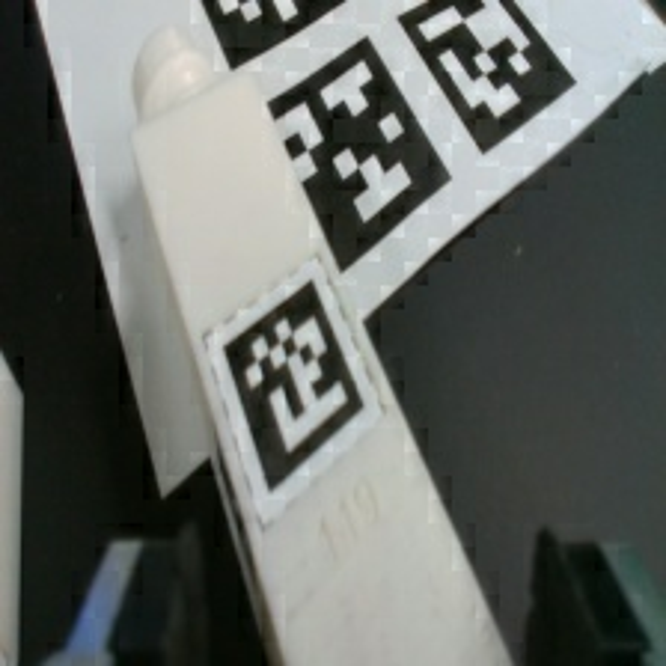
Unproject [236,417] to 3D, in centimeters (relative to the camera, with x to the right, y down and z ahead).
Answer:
(-1.8, 0.9, 8.5)

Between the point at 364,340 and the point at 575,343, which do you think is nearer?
the point at 364,340

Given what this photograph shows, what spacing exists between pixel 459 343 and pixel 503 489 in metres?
0.03

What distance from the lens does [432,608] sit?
0.245 ft

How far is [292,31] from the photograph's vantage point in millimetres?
173

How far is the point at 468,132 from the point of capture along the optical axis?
0.16 metres

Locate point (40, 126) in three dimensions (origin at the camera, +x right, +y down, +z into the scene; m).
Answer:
(-0.095, -0.036, 0.150)

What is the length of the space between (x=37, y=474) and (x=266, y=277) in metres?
0.06

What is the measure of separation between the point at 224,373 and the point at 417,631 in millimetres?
43

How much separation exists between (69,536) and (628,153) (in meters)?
0.18

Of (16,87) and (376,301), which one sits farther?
(16,87)

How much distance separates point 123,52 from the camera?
164 mm

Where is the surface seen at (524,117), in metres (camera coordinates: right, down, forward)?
(0.065, -0.041, 0.164)

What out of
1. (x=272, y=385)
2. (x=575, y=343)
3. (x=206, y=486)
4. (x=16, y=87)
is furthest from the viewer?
(x=16, y=87)

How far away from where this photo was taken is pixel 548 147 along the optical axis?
159 mm

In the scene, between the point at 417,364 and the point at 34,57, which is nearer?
the point at 417,364

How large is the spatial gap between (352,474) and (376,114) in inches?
3.79

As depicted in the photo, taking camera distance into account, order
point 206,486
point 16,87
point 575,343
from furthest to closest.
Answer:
point 16,87, point 575,343, point 206,486

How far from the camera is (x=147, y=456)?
4.45 inches

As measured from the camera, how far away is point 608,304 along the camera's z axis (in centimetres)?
13.7

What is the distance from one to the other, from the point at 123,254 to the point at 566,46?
0.532ft

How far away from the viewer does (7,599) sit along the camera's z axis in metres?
0.10

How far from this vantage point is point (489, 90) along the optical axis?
6.59 inches
